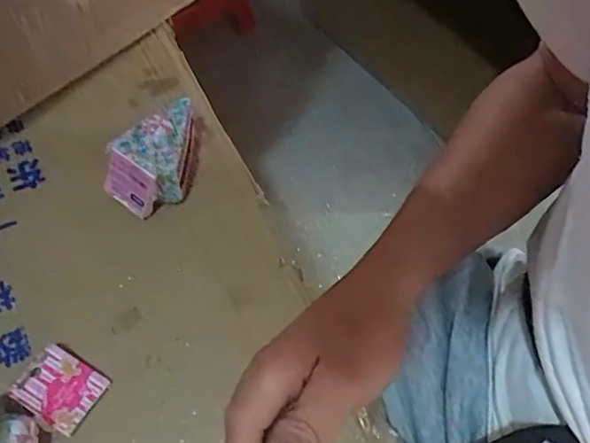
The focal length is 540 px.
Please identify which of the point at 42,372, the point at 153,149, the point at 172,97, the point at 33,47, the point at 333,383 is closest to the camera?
the point at 333,383

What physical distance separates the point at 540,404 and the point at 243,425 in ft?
0.654

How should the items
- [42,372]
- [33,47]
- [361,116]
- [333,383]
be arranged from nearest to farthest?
[333,383] < [42,372] < [33,47] < [361,116]

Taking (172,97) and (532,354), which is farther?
(172,97)

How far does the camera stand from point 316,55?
110.4 cm

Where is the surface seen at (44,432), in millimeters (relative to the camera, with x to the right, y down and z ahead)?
(-173, 146, 375)

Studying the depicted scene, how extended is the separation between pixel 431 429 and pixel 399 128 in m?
1.134

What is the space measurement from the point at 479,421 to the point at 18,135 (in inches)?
18.34

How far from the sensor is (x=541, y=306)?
34.1 cm

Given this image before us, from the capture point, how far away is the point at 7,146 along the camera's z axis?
0.503m

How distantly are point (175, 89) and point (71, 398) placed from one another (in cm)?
31.0

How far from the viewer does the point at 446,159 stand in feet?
1.207

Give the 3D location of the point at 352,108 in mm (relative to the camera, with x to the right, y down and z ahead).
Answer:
(133, -264, 1264)

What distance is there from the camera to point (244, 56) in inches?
33.18

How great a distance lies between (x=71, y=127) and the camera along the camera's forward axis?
537mm

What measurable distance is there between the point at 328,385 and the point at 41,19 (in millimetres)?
398

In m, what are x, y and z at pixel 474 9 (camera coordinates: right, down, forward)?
(0.420, -0.496, 1.266)

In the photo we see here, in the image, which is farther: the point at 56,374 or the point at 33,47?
the point at 33,47

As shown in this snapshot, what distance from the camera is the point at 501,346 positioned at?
0.377 m

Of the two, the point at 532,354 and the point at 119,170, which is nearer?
the point at 532,354

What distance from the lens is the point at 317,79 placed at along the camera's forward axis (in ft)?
3.716

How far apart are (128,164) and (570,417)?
35.8 cm

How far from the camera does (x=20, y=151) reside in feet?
1.656
